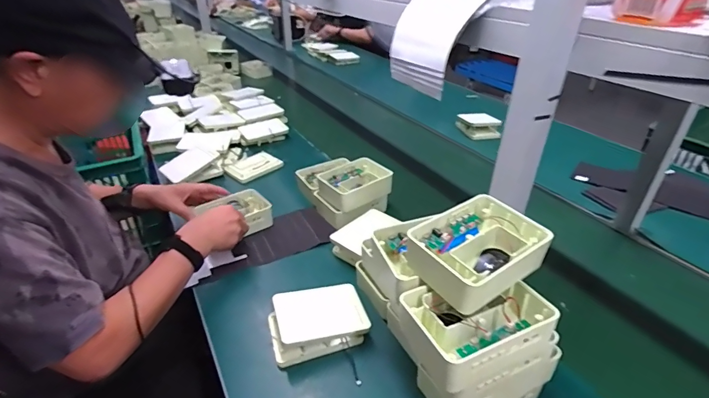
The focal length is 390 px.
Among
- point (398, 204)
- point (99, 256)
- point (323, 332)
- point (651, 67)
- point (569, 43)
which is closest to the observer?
point (651, 67)

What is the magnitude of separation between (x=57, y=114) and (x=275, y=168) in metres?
0.560

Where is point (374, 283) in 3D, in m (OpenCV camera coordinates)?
(0.033, 0.141, 0.647)

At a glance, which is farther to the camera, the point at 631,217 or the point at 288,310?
the point at 631,217

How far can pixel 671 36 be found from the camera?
0.362m

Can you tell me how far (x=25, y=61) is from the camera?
1.553 ft

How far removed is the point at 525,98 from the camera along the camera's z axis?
46.7 cm

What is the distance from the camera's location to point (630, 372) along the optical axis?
752 millimetres

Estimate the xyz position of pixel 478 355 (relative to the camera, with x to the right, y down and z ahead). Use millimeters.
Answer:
(121, 152, 378)

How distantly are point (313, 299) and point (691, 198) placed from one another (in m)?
0.946

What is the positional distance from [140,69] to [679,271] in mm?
1054

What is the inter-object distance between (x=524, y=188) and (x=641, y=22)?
0.221 metres

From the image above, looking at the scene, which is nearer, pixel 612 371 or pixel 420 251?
pixel 420 251

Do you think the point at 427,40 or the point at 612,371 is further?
the point at 612,371

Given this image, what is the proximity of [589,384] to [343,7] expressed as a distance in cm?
96.8

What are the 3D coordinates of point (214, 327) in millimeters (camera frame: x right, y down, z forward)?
(-232, 212, 642)

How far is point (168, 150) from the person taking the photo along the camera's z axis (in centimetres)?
115.3

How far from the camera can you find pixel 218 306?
2.230 feet

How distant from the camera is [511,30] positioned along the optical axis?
0.474 meters

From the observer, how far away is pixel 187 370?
0.745 meters

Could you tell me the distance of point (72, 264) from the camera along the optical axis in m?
0.542

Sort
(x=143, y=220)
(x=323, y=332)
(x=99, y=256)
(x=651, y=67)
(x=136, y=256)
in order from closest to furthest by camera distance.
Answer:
(x=651, y=67), (x=323, y=332), (x=99, y=256), (x=136, y=256), (x=143, y=220)

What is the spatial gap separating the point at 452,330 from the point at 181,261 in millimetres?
454
